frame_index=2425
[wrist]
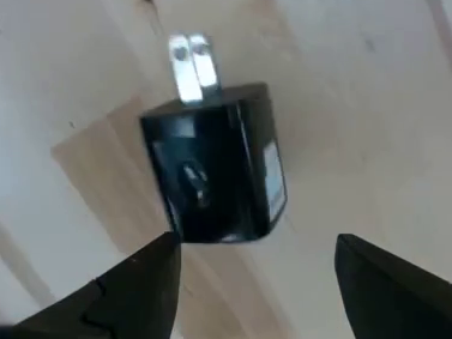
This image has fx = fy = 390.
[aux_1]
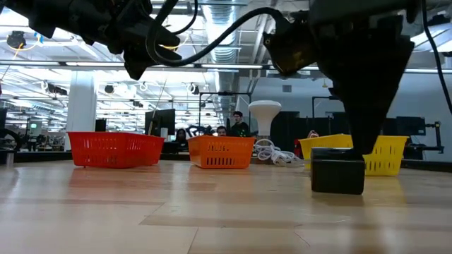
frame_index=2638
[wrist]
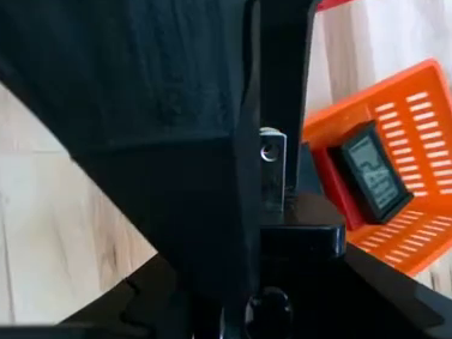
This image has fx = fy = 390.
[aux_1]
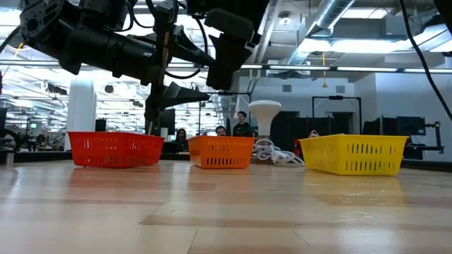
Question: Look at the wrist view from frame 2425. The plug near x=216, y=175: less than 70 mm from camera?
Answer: no

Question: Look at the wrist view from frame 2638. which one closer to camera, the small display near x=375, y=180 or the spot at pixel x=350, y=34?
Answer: small display near x=375, y=180

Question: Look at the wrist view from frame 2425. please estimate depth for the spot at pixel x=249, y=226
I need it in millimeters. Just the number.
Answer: 110

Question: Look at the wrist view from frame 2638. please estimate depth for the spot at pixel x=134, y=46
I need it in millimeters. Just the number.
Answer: 44

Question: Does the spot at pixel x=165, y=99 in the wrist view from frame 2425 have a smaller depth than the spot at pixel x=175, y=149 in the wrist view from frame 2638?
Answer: no

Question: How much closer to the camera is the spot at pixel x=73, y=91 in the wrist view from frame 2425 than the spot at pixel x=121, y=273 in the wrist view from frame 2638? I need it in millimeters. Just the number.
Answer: 93

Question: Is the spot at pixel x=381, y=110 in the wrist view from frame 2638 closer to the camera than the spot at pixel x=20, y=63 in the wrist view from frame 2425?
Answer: no

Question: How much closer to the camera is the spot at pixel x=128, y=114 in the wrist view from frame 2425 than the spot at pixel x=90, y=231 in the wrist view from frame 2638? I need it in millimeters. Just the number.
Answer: 86

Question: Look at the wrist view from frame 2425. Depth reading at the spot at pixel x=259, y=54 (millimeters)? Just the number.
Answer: 125

